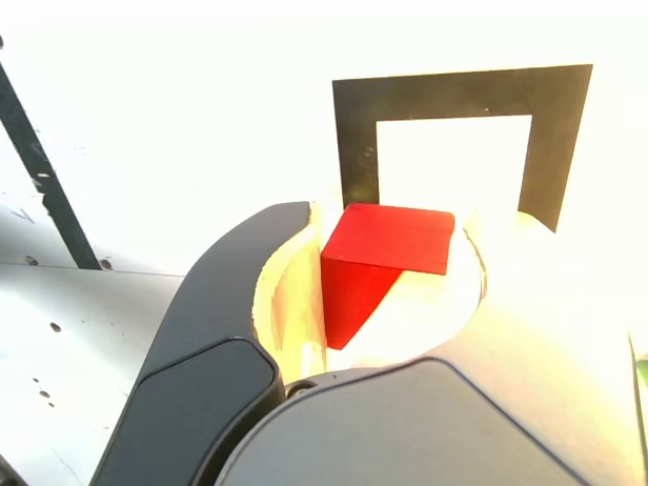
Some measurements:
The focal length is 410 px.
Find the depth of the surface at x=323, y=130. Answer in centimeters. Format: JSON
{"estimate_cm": 18.5}
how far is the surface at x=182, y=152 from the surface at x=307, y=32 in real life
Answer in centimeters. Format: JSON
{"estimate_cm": 8.8}
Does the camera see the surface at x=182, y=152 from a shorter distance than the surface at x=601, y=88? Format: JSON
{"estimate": false}
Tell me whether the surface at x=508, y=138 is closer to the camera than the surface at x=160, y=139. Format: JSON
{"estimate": true}
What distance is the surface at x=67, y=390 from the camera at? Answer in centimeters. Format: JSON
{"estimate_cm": 37.4}
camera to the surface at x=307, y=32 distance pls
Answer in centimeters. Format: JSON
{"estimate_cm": 16.5}
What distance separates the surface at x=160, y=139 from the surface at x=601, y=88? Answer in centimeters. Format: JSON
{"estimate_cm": 19.4}
